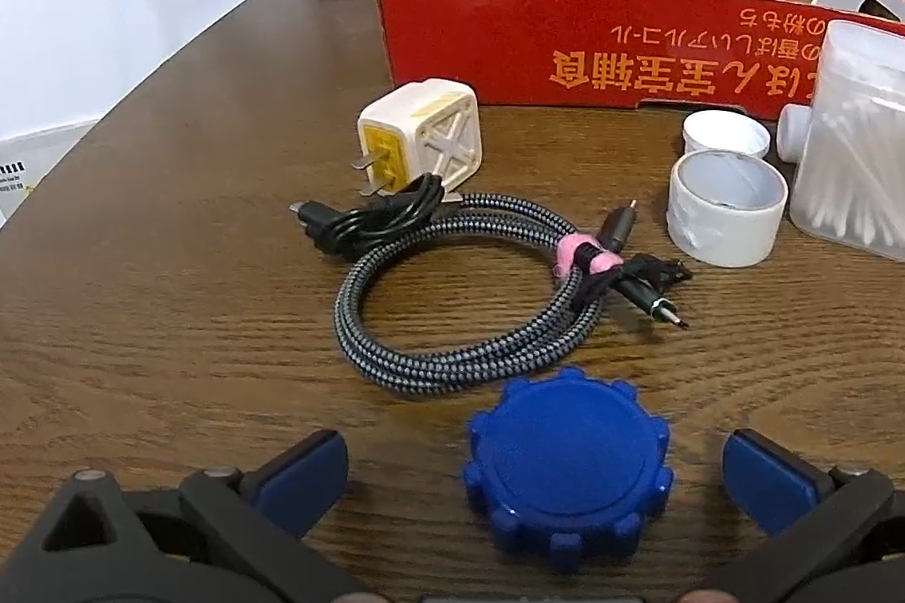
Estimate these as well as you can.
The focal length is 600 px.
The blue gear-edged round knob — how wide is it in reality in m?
0.051 m or so.
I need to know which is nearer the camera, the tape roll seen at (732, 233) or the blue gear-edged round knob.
The blue gear-edged round knob is the nearer one.
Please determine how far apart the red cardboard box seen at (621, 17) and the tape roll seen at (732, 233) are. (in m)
Somewhere around 0.131 m.
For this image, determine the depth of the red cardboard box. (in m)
It's 0.266 m away.
